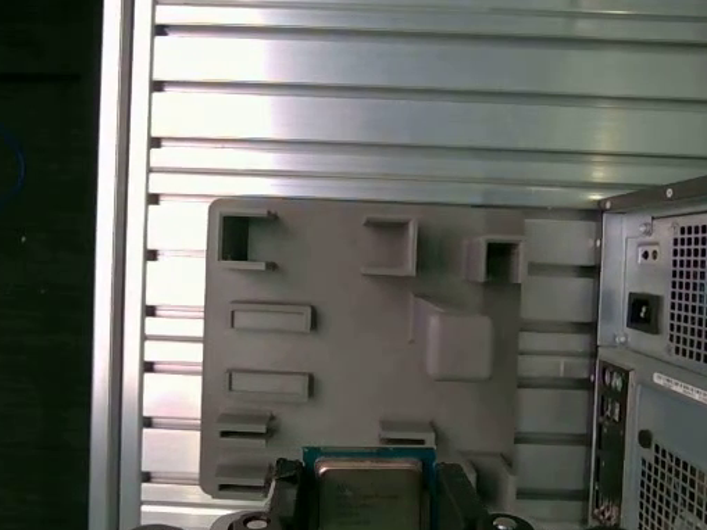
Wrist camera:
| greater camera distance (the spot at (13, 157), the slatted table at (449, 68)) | the spot at (13, 157) |
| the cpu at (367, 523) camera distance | 14.9 cm |
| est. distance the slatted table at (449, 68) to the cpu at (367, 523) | 32.2 cm |
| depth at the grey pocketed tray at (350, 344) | 37.9 cm |
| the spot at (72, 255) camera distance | 121.4 cm |
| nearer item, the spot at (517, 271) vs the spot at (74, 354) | the spot at (517, 271) |
